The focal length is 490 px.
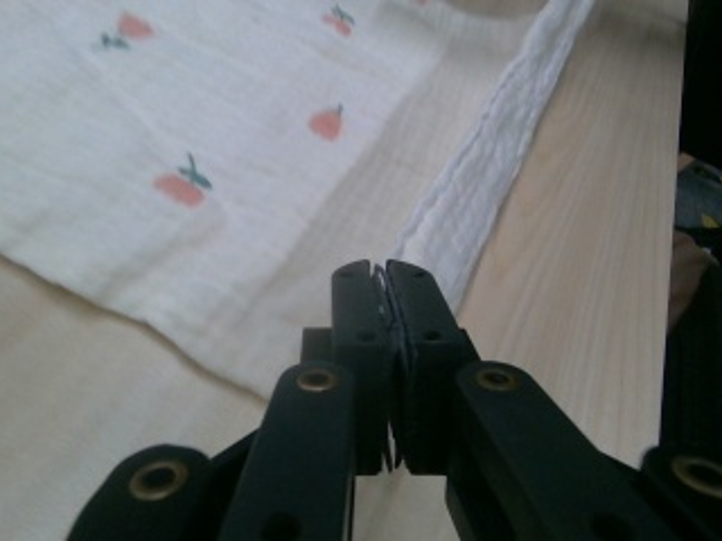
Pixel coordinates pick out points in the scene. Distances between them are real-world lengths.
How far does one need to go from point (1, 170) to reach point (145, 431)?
10.5 cm

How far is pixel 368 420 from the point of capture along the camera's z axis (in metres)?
0.080

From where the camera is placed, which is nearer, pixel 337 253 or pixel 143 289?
pixel 143 289

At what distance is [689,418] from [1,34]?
368 millimetres

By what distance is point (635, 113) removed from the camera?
0.297 metres

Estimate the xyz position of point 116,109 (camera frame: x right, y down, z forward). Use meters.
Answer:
(-0.097, -0.064, 0.188)

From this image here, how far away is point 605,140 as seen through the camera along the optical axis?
0.272m

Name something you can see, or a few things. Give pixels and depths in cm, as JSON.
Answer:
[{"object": "cloth", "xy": [80, 145], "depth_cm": 17.4}]

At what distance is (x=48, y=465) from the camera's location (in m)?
0.120

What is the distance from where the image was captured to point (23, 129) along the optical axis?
171 mm

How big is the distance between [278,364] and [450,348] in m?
0.083

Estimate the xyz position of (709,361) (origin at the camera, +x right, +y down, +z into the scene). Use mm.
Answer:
(184, 48, 268)

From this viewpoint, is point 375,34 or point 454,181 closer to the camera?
point 454,181

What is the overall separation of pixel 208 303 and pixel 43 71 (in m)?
0.125

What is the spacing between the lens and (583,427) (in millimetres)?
171

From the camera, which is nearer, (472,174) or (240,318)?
(240,318)

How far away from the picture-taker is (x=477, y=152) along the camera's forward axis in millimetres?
232

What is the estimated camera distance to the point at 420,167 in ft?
0.713
